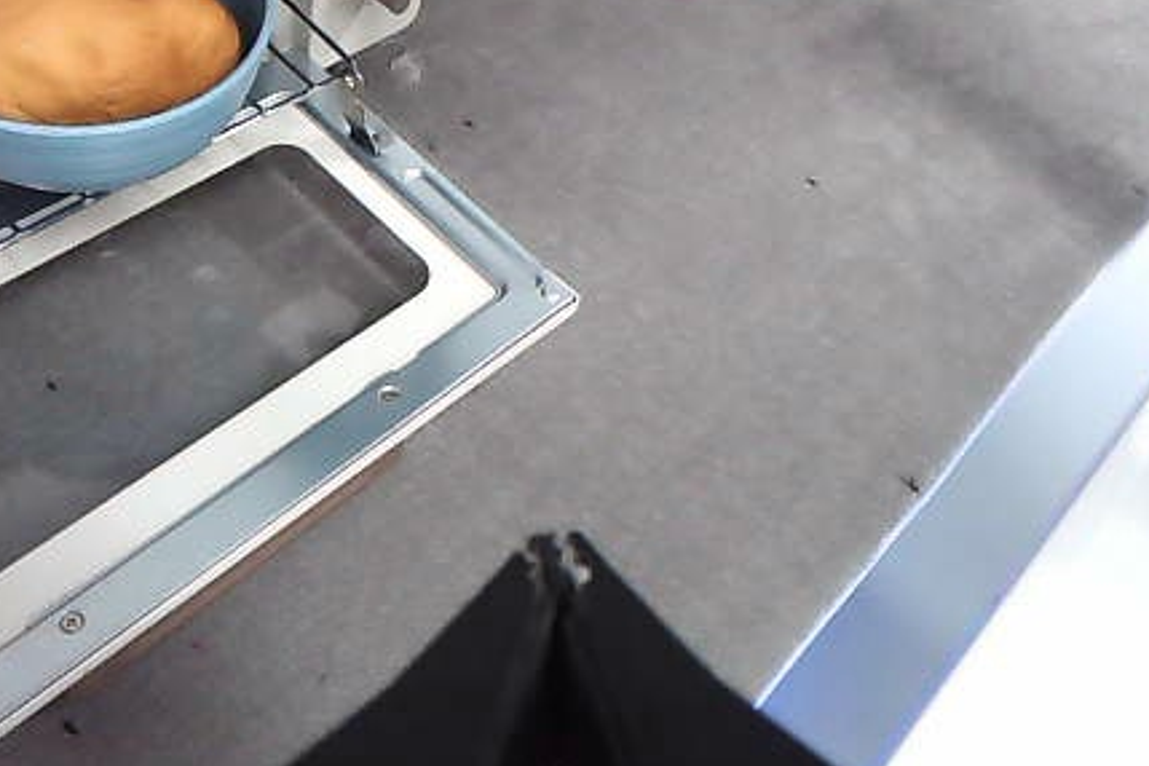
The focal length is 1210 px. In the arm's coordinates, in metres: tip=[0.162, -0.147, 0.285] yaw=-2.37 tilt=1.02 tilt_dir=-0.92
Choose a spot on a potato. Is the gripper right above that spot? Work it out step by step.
Potato: at (76, 36)
Going straight down, the gripper lands: below the picture
Error right in the picture ≈ -0.121 m
Error up in the picture ≈ 0.247 m
Picture right, in the arm's axes = (cos(yaw), sin(yaw)) = (cos(-2.37), sin(-2.37)) = (-0.717, -0.697)
Picture up, in the arm's axes = (-sin(yaw), cos(yaw)) = (0.697, -0.717)
Move = error right × picture right + error up × picture up = -0.121 × (-0.717, -0.697) + 0.247 × (0.697, -0.717) = (0.259, -0.093) m
Target = tip + move = (0.162, -0.147) + (0.259, -0.093) = (0.421, -0.240) m
Length of the move = √(0.259² + (-0.093)²) = 0.275 m
Lined up (within 0.02 m)? 0.275 ≥ 0.02, so no
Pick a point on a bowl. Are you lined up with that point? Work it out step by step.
Bowl: at (84, 159)
Going straight down, the gripper lands: below the picture
Error right in the picture ≈ -0.113 m
Error up in the picture ≈ 0.212 m
Picture right, in the arm's axes = (cos(yaw), sin(yaw)) = (cos(-2.37), sin(-2.37)) = (-0.717, -0.697)
Picture up, in the arm's axes = (-sin(yaw), cos(yaw)) = (0.697, -0.717)
Move = error right × picture right + error up × picture up = -0.113 × (-0.717, -0.697) + 0.212 × (0.697, -0.717) = (0.229, -0.073) m
Target = tip + move = (0.162, -0.147) + (0.229, -0.073) = (0.391, -0.220) m
Length of the move = √(0.229² + (-0.073)²) = 0.240 m
Lined up (within 0.02 m)? 0.240 ≥ 0.02, so no
